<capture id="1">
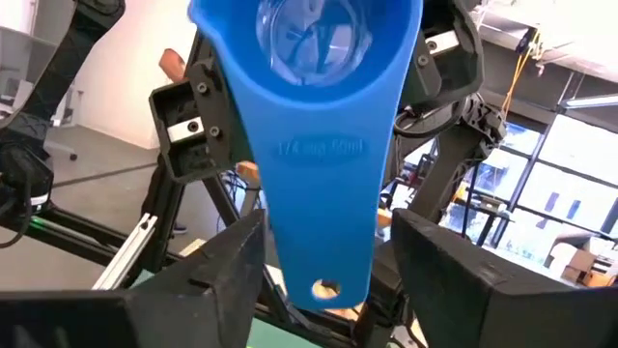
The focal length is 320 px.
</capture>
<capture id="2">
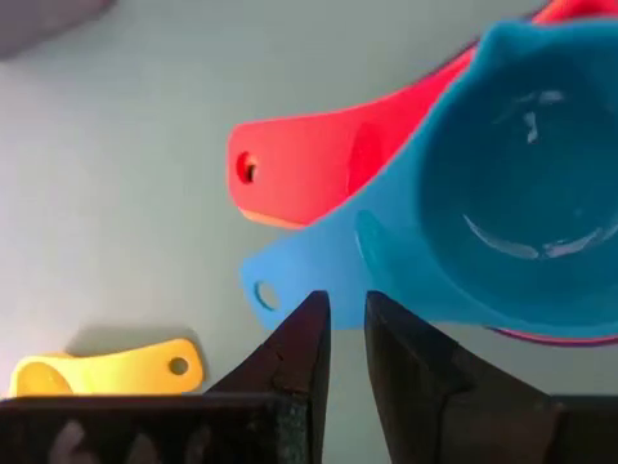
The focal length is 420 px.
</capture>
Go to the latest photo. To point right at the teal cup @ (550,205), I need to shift 5.8 cm right and 2.3 cm up.
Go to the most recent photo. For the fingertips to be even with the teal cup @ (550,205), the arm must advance 1.7 cm.
